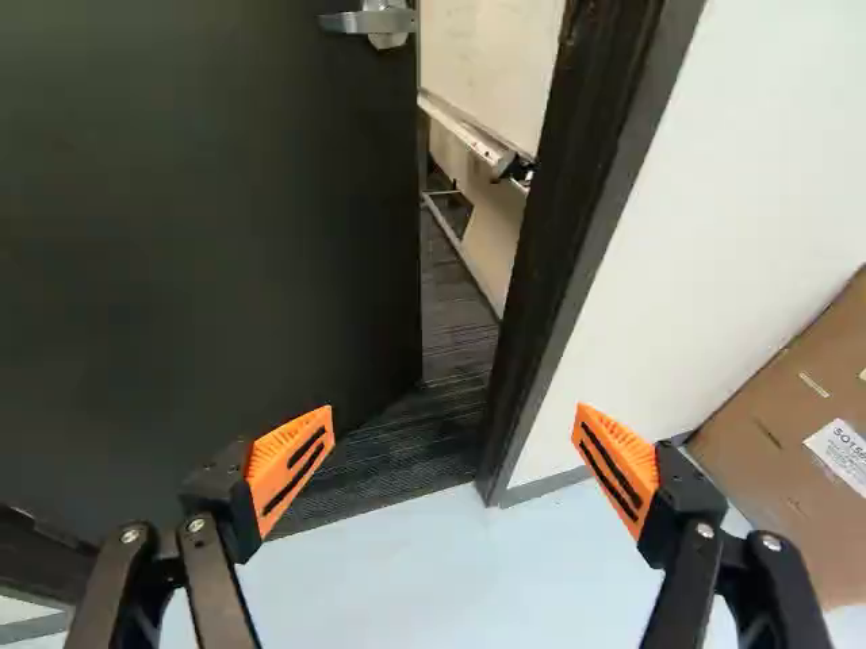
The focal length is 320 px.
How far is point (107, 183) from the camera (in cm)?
40.0
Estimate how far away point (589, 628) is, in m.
0.726
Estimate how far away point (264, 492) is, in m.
0.125
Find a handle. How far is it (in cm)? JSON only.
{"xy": [367, 23], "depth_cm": 44.8}
